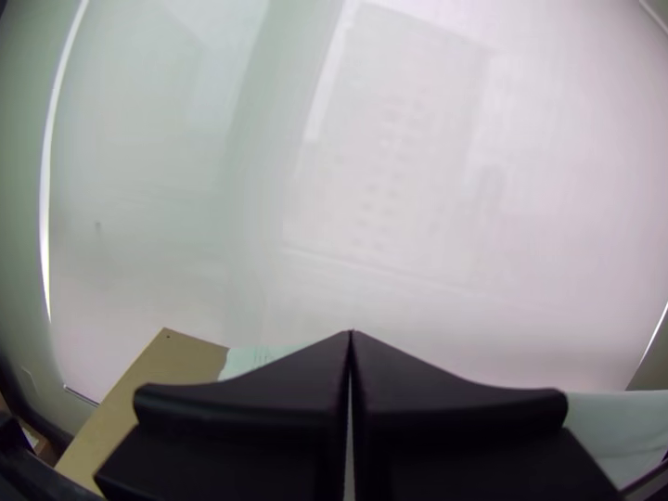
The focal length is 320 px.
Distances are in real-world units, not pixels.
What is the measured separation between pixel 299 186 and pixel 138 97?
0.378 metres

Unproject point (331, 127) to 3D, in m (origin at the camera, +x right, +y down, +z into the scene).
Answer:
(-0.006, -0.208, 0.515)

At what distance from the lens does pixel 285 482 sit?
0.106 ft

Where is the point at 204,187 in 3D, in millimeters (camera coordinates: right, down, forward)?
(-233, -113, 538)

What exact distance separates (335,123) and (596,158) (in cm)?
58.1

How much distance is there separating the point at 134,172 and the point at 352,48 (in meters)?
0.463

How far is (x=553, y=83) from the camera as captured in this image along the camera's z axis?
47.5 cm

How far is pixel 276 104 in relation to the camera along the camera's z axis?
0.502 metres

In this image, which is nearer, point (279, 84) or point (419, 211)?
point (279, 84)

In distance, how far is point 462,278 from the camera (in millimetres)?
591

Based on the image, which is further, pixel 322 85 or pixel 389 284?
pixel 389 284

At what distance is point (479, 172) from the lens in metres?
0.535

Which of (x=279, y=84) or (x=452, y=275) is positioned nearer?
(x=279, y=84)

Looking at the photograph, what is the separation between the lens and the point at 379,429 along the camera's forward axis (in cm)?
3.8

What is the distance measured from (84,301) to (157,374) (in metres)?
0.342

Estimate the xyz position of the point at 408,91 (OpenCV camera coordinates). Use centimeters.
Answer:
(12.6, -27.6, 49.6)

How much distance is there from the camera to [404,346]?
0.626 m

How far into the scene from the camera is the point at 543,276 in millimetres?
593

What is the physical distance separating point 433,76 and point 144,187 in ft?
1.880

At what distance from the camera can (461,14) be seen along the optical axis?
1.458 ft

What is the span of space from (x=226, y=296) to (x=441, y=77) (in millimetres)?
567
